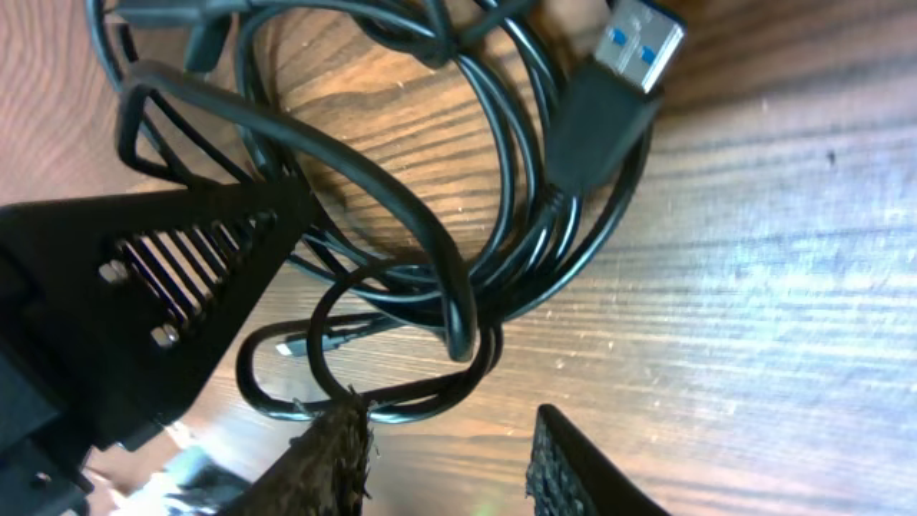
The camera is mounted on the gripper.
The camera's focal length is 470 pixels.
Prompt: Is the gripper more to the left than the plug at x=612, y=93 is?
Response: Yes

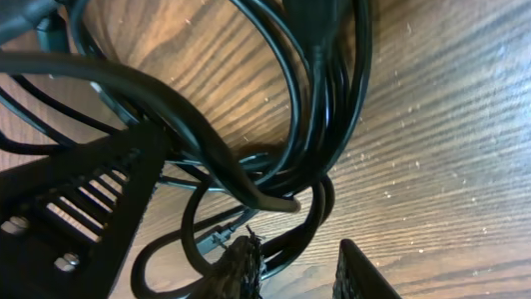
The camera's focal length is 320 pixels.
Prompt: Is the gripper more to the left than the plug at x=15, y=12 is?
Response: No

